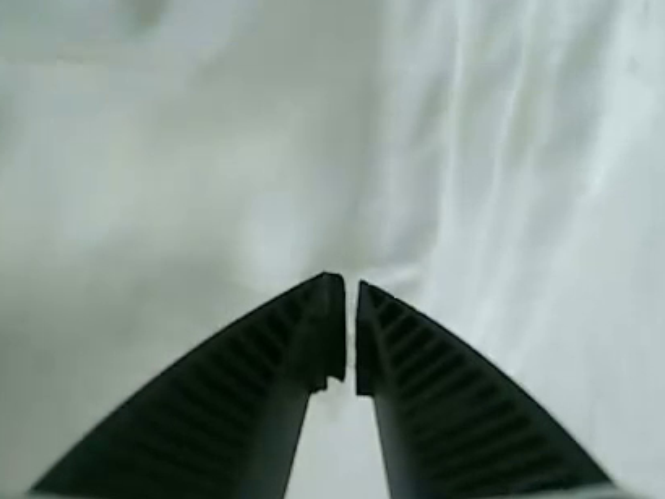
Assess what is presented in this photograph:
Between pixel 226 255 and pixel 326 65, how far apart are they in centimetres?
5.3

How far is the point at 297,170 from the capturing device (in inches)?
7.06

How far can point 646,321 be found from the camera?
0.182 m

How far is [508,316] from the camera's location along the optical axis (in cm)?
18.3

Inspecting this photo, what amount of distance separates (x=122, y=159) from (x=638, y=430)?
0.146 meters

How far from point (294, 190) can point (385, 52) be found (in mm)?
40

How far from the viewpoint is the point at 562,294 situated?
0.596 ft

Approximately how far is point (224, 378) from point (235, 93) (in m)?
0.091

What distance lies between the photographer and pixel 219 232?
0.599 ft

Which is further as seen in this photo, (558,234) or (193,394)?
(558,234)

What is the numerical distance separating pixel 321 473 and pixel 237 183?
0.252 ft

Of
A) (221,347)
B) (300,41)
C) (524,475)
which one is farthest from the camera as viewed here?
(300,41)

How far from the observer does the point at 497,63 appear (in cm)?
17.3

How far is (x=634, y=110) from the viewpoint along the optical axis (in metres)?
0.173

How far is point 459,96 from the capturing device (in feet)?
0.574

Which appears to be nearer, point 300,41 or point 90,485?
point 90,485

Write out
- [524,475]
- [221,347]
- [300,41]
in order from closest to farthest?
1. [524,475]
2. [221,347]
3. [300,41]

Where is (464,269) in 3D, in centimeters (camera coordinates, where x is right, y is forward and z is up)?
(3.3, 18.2, -0.5)

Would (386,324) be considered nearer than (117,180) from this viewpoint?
Yes

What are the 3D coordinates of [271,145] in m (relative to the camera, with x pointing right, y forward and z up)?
(-0.015, 0.178, 0.026)

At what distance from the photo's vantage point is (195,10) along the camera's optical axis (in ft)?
0.571

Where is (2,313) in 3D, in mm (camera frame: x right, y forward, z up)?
(-80, 188, -15)

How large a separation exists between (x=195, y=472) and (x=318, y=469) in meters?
0.107
